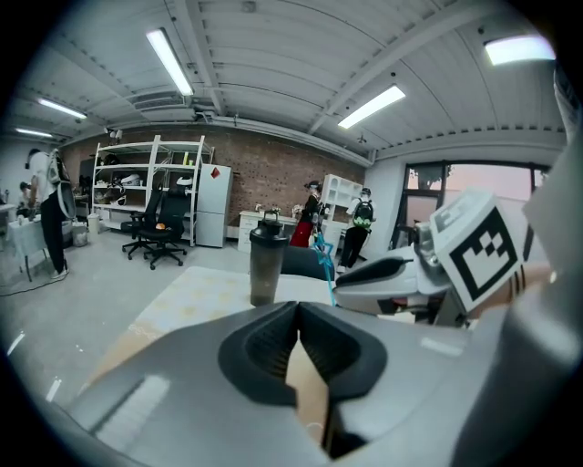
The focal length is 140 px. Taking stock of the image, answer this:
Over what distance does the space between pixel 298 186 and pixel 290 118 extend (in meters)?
1.538

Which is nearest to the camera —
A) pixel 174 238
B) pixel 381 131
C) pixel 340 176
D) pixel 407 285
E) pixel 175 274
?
pixel 407 285

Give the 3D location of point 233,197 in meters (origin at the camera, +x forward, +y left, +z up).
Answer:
(2.788, 1.343, 0.789)

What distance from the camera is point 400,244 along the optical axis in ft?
8.951

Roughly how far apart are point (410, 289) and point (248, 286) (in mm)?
395

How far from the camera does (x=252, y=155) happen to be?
267.7 centimetres

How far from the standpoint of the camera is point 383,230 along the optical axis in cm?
293.3

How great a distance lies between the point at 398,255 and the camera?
0.150m

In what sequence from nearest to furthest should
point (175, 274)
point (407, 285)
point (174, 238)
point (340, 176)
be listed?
point (407, 285)
point (175, 274)
point (174, 238)
point (340, 176)

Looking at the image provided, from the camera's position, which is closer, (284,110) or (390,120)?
(390,120)

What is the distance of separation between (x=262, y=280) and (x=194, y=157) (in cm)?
334.9

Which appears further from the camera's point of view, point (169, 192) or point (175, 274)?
point (169, 192)

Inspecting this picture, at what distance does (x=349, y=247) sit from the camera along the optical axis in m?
2.504

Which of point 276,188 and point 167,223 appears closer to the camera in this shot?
point 167,223

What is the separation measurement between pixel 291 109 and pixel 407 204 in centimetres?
317.5

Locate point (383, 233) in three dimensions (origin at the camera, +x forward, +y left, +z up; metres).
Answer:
(2.929, -2.061, 0.017)

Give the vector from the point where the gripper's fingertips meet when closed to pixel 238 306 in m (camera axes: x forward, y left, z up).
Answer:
(0.195, 0.151, -0.127)

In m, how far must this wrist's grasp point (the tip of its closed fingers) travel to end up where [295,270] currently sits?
0.749

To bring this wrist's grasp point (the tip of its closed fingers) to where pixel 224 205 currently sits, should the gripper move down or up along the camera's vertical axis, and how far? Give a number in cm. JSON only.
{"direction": "up", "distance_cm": 55.1}

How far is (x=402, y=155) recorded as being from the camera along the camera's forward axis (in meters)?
2.380

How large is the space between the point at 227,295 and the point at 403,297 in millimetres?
380

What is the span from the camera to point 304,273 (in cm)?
84.6

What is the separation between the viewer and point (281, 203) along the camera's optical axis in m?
3.115

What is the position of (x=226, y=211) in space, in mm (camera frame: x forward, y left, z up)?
(2456, 1325, 434)

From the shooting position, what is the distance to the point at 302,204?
128.18 inches

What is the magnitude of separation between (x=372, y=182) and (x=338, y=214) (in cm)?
130.2

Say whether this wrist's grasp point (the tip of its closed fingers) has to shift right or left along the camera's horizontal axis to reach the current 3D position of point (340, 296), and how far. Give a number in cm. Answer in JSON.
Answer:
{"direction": "right", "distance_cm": 4.4}
